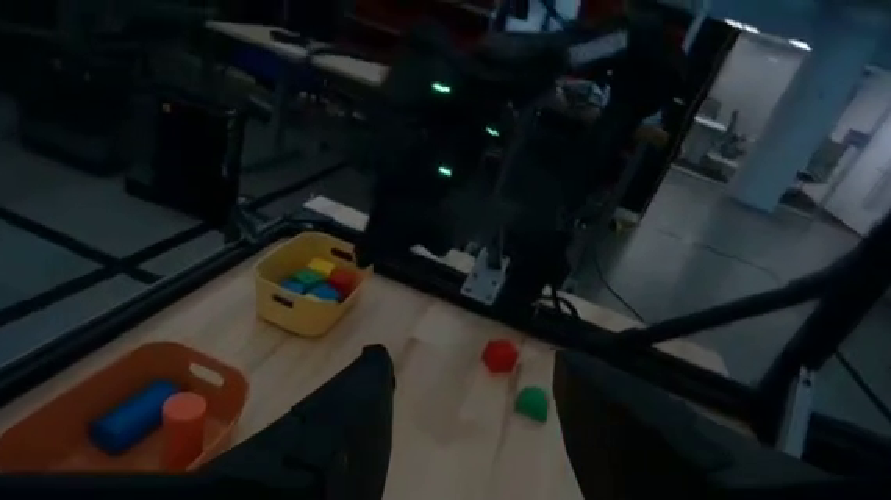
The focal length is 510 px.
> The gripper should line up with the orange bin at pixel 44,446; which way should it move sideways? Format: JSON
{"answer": "left"}
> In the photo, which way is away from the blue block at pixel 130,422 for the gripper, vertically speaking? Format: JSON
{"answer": "up"}
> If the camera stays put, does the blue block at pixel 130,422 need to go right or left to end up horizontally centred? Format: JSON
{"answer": "right"}
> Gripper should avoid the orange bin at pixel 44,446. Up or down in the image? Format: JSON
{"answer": "up"}
